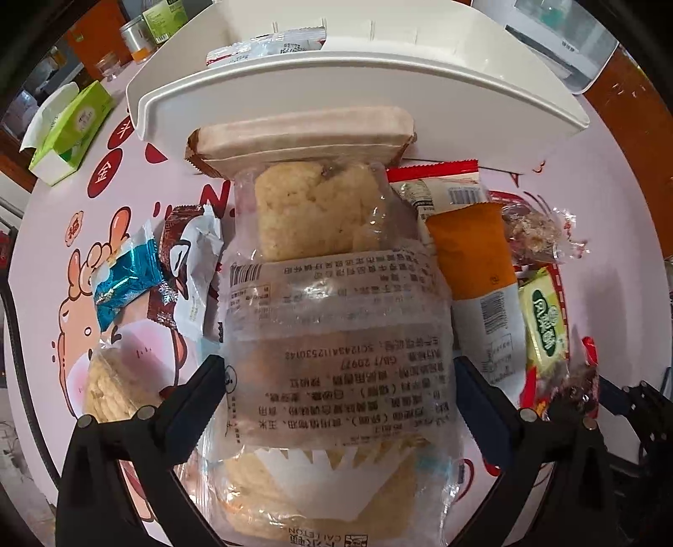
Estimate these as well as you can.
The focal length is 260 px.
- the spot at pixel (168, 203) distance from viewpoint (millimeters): 162
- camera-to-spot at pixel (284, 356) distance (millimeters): 89
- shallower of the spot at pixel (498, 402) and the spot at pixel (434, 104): spot at pixel (498, 402)
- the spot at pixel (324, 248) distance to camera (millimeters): 123
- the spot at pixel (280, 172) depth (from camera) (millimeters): 128
